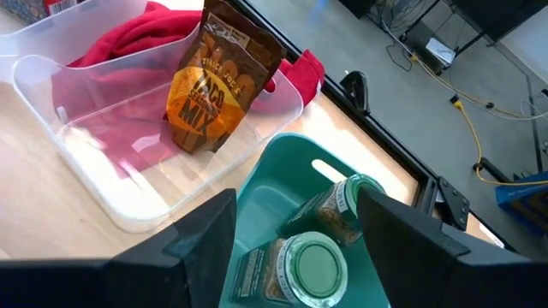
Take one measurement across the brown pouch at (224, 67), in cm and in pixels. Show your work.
Actual size ≈ 13.8 cm
Endpoints: (183, 150), (249, 19)
Apparent size = √((249 − 183)² + (150 − 19)²) = 147 px
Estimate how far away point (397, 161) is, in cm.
42.8
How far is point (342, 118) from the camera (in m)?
0.423
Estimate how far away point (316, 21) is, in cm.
223.7
